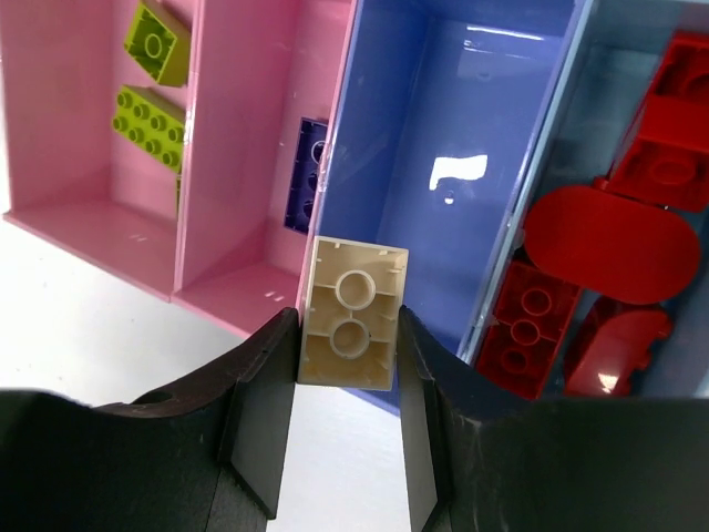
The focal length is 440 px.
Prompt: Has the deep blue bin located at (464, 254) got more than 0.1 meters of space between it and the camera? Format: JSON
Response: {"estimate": true}

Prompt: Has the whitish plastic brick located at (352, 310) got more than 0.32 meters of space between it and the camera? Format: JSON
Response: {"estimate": false}

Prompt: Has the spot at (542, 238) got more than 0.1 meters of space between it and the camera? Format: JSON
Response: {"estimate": true}

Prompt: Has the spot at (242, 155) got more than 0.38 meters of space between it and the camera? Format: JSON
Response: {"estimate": false}

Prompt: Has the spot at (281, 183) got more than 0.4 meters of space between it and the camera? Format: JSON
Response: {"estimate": false}

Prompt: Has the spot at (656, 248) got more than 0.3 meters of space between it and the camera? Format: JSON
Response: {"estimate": false}

